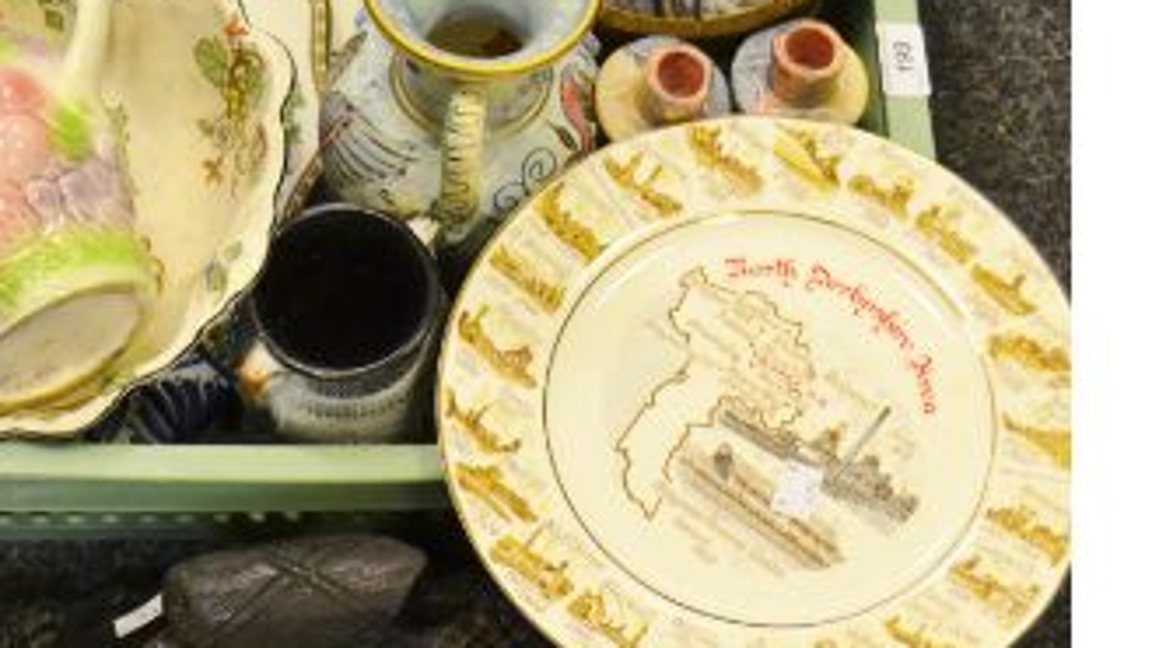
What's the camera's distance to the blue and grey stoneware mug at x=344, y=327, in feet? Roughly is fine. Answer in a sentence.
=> The blue and grey stoneware mug at x=344, y=327 has a depth from the camera of 5 feet.
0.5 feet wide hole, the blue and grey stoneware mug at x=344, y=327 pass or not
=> Yes
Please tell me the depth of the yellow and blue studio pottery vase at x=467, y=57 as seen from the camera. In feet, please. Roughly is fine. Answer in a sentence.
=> From the lens, the yellow and blue studio pottery vase at x=467, y=57 is about 5 feet away.
